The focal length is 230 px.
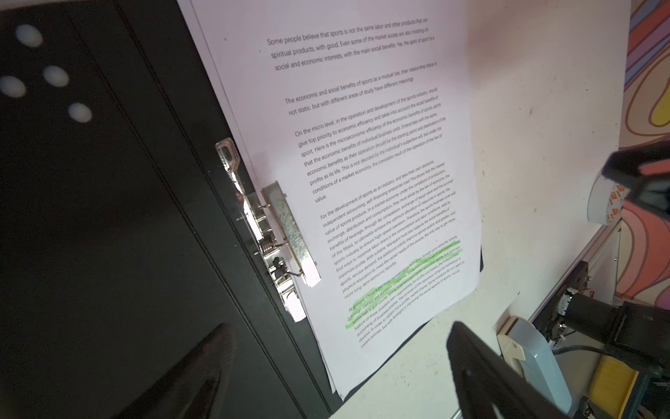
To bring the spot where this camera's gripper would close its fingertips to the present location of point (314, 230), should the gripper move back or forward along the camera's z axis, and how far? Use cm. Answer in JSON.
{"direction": "forward", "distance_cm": 8.1}

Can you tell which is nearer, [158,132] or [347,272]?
[158,132]

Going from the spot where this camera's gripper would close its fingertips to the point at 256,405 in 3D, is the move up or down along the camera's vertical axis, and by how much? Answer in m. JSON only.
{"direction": "down", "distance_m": 0.090}

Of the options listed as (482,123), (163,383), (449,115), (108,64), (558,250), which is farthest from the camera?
(558,250)

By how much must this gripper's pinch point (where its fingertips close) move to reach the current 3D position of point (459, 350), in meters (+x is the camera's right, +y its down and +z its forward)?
(0.046, -0.001, -0.008)

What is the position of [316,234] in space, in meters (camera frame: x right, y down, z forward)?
(-0.015, 0.020, 0.176)

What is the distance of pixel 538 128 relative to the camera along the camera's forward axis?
308 millimetres

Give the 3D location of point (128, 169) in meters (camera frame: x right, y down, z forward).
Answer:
(-0.106, -0.018, 0.120)

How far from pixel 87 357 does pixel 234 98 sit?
15.3 centimetres

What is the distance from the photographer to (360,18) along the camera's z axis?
0.165 m

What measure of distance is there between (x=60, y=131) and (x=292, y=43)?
0.124m

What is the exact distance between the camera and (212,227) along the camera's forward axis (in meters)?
0.142

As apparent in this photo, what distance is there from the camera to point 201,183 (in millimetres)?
136

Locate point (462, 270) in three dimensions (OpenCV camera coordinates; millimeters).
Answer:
(148, 70, 274)

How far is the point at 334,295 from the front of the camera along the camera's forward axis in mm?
193

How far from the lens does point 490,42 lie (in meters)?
0.235

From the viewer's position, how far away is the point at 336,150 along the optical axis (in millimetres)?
173

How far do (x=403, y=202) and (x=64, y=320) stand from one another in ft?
0.747

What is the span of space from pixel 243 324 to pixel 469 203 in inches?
9.64

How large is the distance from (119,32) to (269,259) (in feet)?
0.443

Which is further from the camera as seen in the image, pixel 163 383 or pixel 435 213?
pixel 435 213

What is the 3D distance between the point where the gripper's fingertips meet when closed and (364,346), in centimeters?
14.6

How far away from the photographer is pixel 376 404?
0.248 m

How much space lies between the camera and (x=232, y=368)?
0.536 ft

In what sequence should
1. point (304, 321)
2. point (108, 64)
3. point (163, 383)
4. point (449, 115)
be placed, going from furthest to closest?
1. point (449, 115)
2. point (304, 321)
3. point (108, 64)
4. point (163, 383)

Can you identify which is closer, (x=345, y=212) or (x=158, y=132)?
(x=158, y=132)
